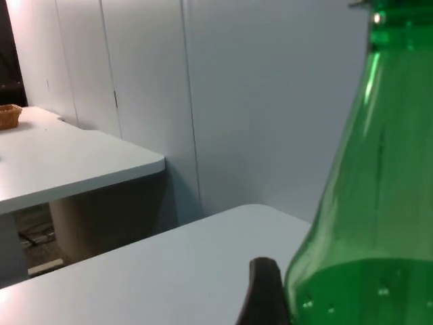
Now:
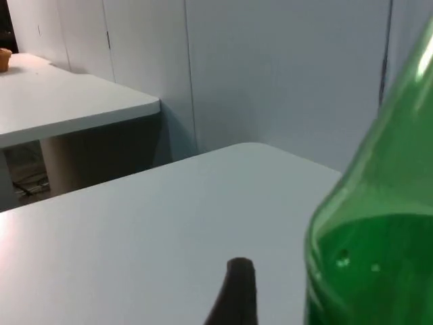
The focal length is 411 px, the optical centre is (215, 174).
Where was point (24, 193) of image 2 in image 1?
[29, 244]
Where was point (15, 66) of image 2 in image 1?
[24, 121]
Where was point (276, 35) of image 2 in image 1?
[275, 105]
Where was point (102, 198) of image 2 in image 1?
[107, 270]
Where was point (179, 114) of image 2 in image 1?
[183, 172]
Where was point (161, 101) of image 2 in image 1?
[166, 159]
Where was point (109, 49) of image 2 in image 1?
[116, 108]
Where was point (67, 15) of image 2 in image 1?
[75, 75]
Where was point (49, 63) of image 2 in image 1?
[58, 117]
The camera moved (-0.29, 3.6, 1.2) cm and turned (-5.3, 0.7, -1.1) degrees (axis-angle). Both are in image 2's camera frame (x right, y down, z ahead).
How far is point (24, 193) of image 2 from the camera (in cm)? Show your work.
In image 1: (29, 244)
Lens distortion: small
With the camera's turn undone = (29, 244) rotated by (5.3, -0.7, 1.1) degrees = (24, 202)
Disparity in y = 202 − 193 = 9 px, too small to triangulate
Depth ≈ 204.6 cm
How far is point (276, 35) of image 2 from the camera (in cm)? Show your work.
In image 1: (275, 105)
Lens distortion: small
With the camera's turn undone = (275, 105) rotated by (5.3, -0.7, 1.1) degrees = (273, 66)
Disparity in y = 66 − 35 = 31 px
Pixels from centre = 66 − 174 = -108 px
Depth = (focal length × move down − pixels from centre × move ahead) / disparity = (411 × 3.6 − (-108) × 1.2) / 31 = (1479.6 − (-129.6)) / 31 = 1609.2 / 31 = 51.9 cm
